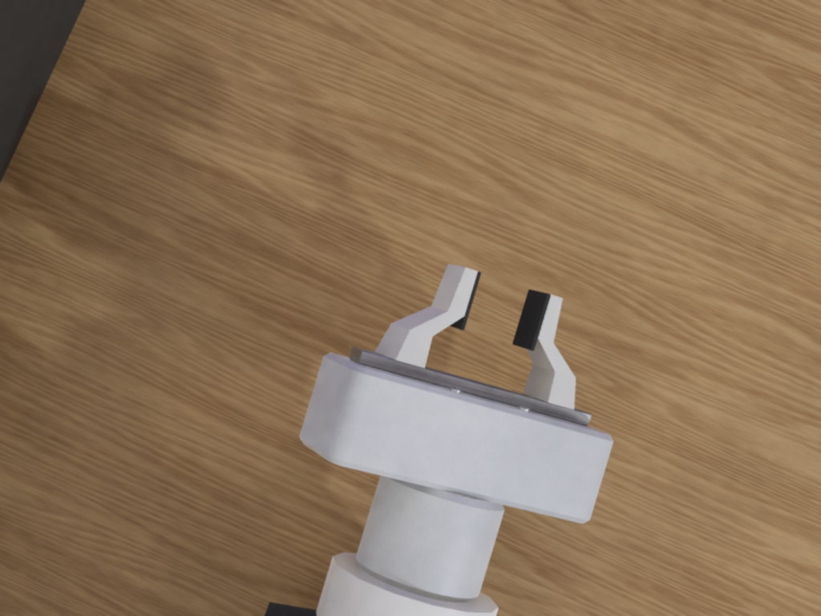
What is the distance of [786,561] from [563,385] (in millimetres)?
172

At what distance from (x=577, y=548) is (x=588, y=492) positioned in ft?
0.305

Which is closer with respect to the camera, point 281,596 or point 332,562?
point 332,562

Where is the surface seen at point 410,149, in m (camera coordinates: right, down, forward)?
(0.000, -0.081, 0.693)

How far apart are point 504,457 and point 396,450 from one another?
1.97 inches

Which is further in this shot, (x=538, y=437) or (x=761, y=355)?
(x=761, y=355)

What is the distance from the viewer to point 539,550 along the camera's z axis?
26.73 inches

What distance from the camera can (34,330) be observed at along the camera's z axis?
686 mm

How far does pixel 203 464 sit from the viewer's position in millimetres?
682

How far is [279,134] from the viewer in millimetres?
694

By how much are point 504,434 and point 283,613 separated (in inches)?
4.89

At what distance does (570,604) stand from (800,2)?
1.079 feet

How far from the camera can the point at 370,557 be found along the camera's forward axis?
57.7cm

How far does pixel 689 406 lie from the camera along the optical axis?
0.684 metres

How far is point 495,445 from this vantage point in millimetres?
574

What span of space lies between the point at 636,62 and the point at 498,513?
256 millimetres

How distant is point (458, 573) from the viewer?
1.871 feet

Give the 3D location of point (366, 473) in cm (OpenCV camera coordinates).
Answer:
(-2.2, 8.3, 68.1)

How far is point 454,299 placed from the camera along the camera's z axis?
57.5 centimetres

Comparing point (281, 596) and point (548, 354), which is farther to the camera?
point (281, 596)

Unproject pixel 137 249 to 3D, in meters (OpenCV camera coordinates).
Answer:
(-0.139, -0.030, 0.689)
